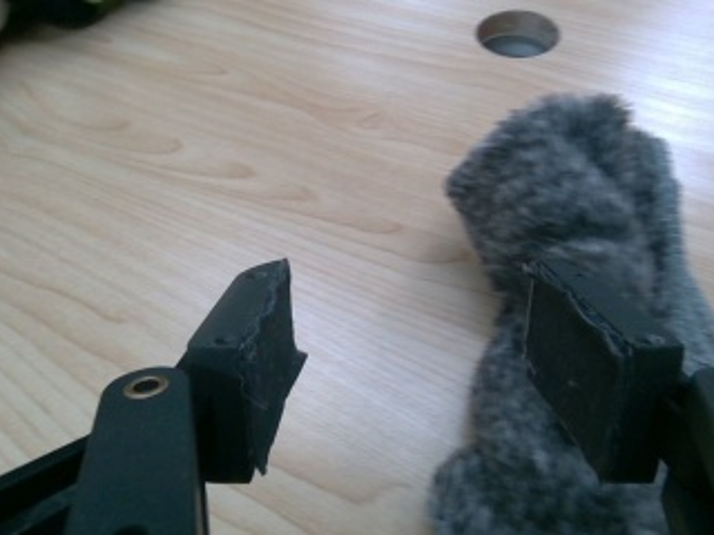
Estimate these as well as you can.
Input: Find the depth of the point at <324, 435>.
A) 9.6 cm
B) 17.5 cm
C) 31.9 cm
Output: B
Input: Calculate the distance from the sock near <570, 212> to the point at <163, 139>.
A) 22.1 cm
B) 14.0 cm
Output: A
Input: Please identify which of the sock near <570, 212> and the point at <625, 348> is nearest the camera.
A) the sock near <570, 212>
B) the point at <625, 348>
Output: B
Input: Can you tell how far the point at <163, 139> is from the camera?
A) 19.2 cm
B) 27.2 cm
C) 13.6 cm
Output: B
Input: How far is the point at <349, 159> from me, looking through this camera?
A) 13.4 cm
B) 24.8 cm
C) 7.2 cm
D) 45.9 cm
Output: B
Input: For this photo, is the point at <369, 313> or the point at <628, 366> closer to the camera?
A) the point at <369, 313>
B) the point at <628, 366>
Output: B
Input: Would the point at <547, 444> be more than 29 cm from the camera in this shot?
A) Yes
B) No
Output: B
